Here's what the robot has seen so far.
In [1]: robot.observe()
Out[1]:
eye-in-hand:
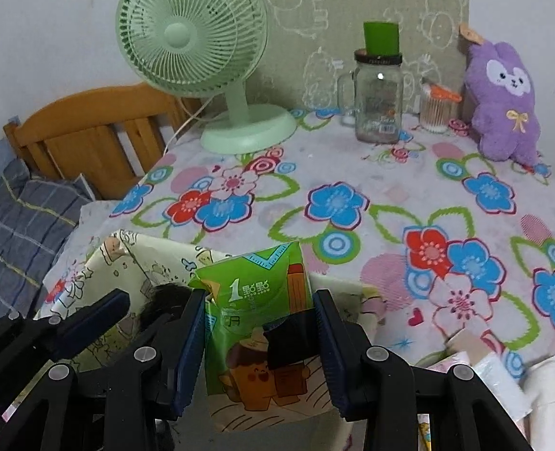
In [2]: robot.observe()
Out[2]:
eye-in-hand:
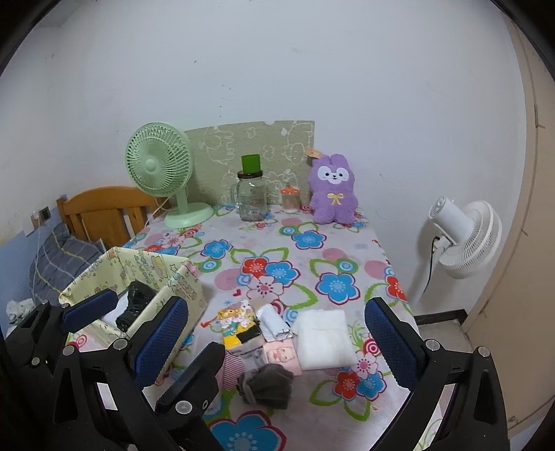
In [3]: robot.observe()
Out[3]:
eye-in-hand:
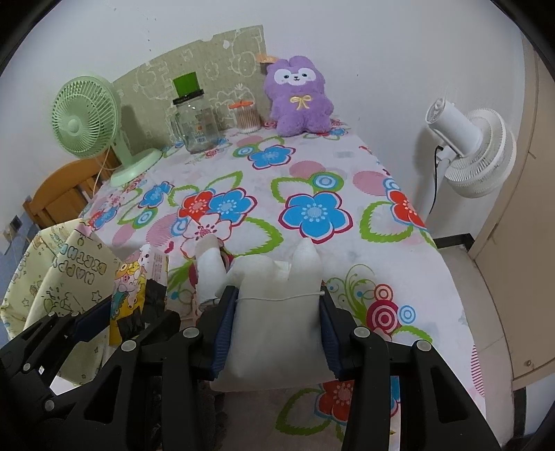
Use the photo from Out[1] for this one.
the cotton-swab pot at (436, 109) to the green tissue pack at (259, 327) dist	47.4 cm
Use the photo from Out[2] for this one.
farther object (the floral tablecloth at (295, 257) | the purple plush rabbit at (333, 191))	the purple plush rabbit
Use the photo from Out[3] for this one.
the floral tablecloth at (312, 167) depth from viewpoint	31.0 cm
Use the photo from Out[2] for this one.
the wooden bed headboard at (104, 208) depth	79.0 cm
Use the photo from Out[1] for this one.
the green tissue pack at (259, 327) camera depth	10.5 cm
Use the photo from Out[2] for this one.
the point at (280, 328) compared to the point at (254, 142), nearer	the point at (280, 328)
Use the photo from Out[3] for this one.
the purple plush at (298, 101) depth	37.0 cm
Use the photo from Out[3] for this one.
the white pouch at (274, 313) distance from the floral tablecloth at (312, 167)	26.0 cm
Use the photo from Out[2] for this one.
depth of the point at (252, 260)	44.8 cm
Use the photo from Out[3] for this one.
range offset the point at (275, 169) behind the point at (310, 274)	20.6 cm
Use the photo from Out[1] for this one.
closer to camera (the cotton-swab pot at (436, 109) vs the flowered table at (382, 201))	the flowered table
